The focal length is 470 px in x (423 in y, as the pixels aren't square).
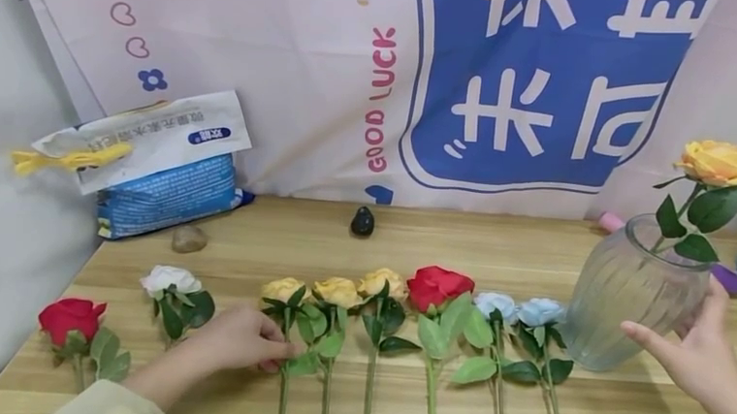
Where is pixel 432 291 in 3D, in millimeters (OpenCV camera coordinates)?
(73, 106, 521)

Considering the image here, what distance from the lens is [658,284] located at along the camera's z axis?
389mm

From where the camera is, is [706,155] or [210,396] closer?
[706,155]

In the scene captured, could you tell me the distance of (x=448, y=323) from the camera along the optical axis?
48.9cm

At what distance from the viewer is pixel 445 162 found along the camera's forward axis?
0.689 meters

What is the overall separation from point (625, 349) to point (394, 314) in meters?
0.243

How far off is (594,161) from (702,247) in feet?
0.830

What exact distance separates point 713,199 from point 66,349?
613 mm

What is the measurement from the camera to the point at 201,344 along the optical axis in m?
0.393

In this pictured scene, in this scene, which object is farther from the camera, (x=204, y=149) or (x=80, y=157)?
(x=204, y=149)

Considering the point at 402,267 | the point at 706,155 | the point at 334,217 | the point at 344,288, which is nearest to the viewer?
the point at 706,155

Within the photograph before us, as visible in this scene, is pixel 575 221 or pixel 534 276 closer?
pixel 534 276

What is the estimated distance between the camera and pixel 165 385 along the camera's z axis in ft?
1.179

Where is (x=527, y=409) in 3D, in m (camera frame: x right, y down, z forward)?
(0.162, 0.229, 0.454)

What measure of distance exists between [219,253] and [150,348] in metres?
0.153

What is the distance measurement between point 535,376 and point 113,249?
1.762 feet

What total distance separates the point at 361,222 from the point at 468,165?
0.181 meters

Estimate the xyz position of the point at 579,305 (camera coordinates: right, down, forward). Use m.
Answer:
(0.212, 0.111, 0.452)

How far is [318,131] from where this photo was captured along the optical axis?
61.7 centimetres

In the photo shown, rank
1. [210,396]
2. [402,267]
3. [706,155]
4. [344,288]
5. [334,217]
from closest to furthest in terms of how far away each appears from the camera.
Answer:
[706,155]
[210,396]
[344,288]
[402,267]
[334,217]

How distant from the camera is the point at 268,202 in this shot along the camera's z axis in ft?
2.334

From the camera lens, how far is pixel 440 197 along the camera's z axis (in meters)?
0.711

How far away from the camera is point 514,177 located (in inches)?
26.12
